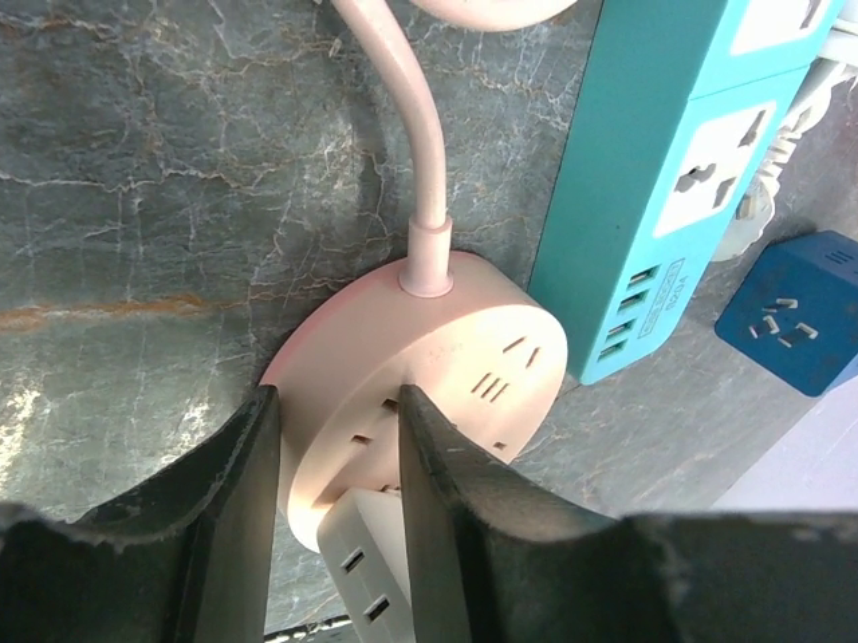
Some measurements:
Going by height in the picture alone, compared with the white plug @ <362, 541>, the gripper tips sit higher.
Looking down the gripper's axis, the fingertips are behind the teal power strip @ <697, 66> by 44 millimeters.
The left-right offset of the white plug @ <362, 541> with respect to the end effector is 6 millimeters right.
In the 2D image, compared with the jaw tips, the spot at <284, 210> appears higher.
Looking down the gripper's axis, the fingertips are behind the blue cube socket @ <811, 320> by 97 millimeters.
